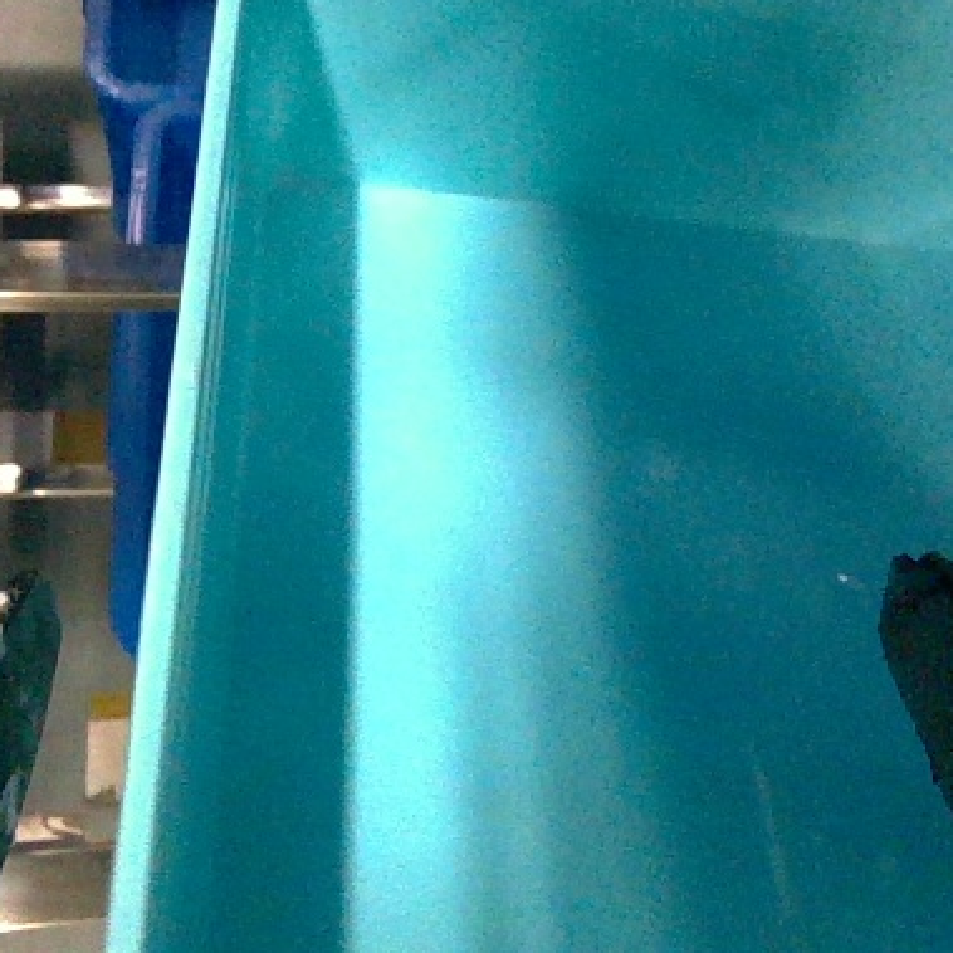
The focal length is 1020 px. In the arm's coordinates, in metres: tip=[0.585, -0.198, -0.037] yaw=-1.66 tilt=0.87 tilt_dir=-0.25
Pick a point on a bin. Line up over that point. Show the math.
Bin: pixel (682, 250)
Going straight down, the gripper lands at: (324, 664)
Offset right in the image ≈ 0.112 m
Offset up in the image ≈ 0.120 m
Image right, in the arm's axes = (cos(yaw), sin(yaw)) = (cos(-1.66), sin(-1.66)) = (-0.089, -0.996)
Image up, in the arm's axes = (-sin(yaw), cos(yaw)) = (0.996, -0.089)
Move = offset right × image right + offset up × image up = 0.112 × (-0.089, -0.996) + 0.120 × (0.996, -0.089) = (0.110, -0.122) m
Goal = tip + move = (0.585, -0.198) + (0.110, -0.122) = (0.695, -0.320) m
Length of the move = √(0.110² + (-0.122)²) = 0.164 m
Already lined up (within 0.02 m)? 0.164 ≥ 0.02, so no
